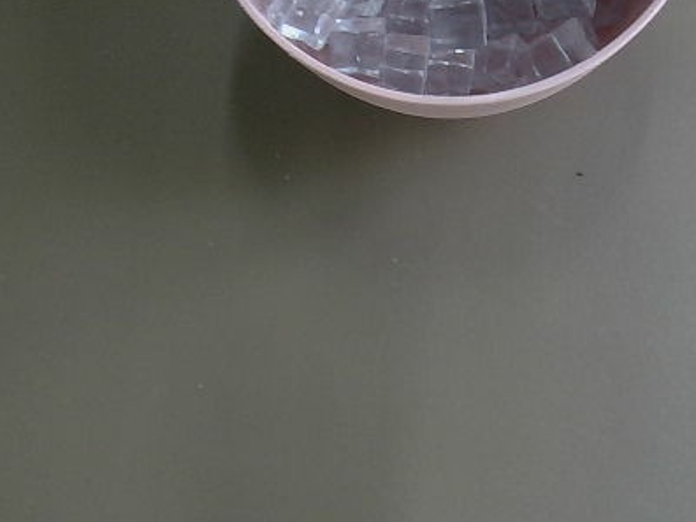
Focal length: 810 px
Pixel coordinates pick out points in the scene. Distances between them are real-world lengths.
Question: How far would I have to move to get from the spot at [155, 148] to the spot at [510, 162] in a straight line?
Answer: Around 175 mm, point to point.

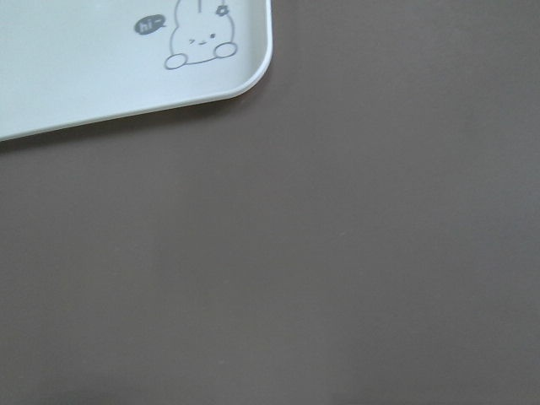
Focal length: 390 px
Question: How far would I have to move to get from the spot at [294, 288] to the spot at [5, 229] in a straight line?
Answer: Around 256 mm, point to point.

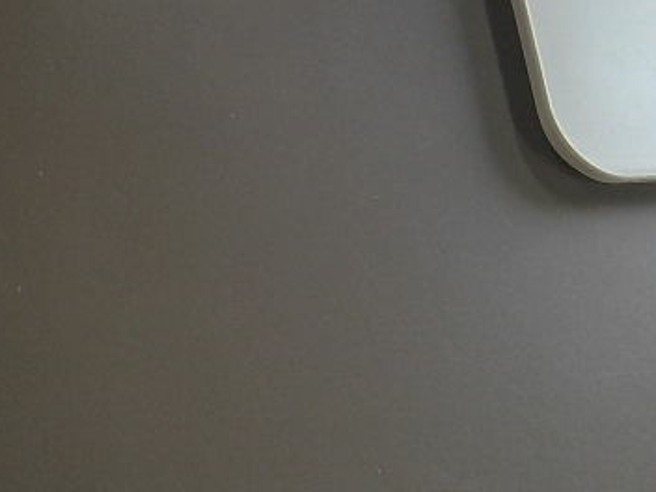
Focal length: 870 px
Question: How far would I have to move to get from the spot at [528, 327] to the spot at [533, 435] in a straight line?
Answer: Around 43 mm, point to point.

